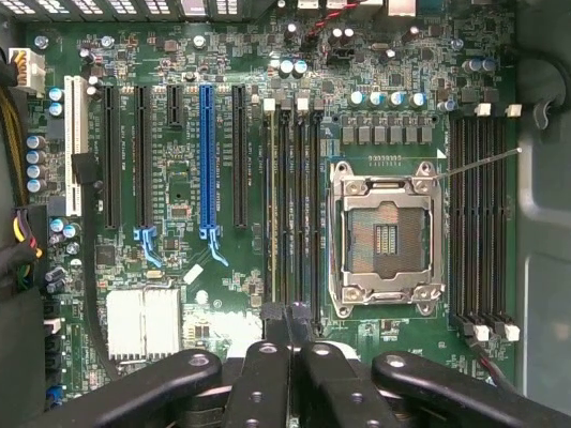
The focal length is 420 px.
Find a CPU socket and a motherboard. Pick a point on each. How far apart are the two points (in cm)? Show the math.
CPU socket: pixel (384, 219), depth: about 27.7 cm
Motherboard: pixel (274, 154), depth: about 27.3 cm
Difference across the image: about 8.4 cm
Depth difference = 27.7 - 27.3 = 0.4 cm
Straight-line distance = sqrt(difference across the image^2 + depth difference^2) = sqrt(8.4^2 + 0.4^2) = 8.4 cm
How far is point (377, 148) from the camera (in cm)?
27.9
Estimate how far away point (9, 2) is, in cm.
23.8
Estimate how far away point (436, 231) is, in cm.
28.0
